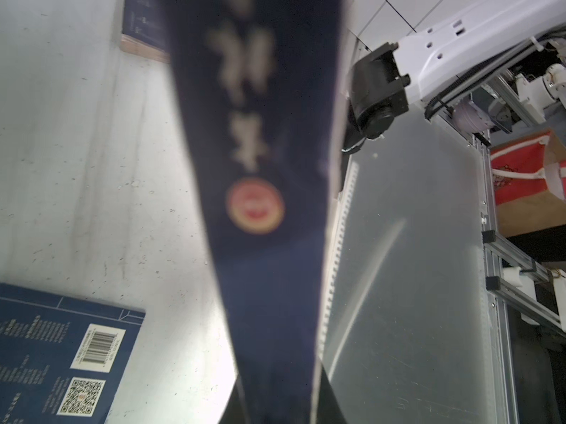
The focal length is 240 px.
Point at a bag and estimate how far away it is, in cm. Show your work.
Pixel: (537, 196)
Opposite edges: (524, 137), (544, 228)
Size in pixels = √((544 − 524)² + (228 − 137)²) = 93 px
Real size ≈ 26.4 cm
Depth = focal length × real size ÷ size in pixels = 240 × 26.4 ÷ 93 = 68.1 cm
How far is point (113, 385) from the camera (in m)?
0.212
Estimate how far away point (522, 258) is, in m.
0.596
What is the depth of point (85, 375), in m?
0.205
